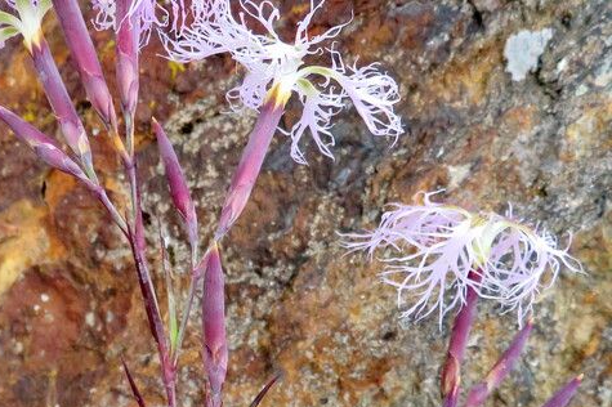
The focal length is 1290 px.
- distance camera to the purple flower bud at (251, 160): 196 millimetres
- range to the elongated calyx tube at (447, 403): 205 millimetres
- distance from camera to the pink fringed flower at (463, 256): 207 millimetres
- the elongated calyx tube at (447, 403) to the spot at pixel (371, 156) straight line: 59 millimetres
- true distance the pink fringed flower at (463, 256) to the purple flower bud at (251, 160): 38 millimetres
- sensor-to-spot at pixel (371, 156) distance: 241 millimetres
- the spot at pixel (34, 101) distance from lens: 244 millimetres
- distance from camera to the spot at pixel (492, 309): 251 millimetres
